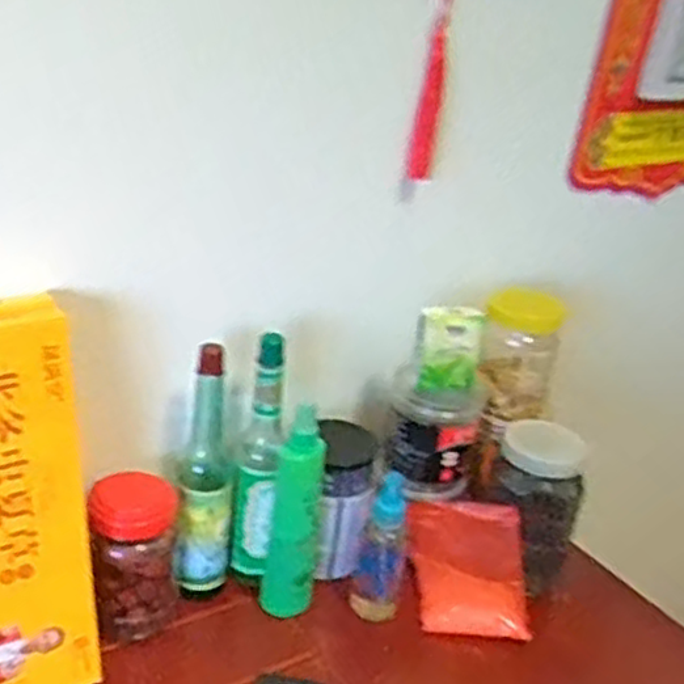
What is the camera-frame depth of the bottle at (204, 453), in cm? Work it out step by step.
Edge pixels: (210, 341), (200, 594)
Actual size across the view ≈ 21.1 cm
Size in pixels = √((210 - 200)² + (594 - 341)²) = 253 px
Focal length ≈ 900 px
Depth = focal length × actual size / size in pixels = 900 × 21.1 / 253 = 75.1 cm
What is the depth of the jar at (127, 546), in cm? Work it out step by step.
Edge pixels: (132, 471), (132, 642)
Actual size across the view ≈ 14.0 cm
Size in pixels = 642 - 471 = 171 px
Depth = focal length × actual size / size in pixels = 900 × 14.0 / 171 = 73.7 cm
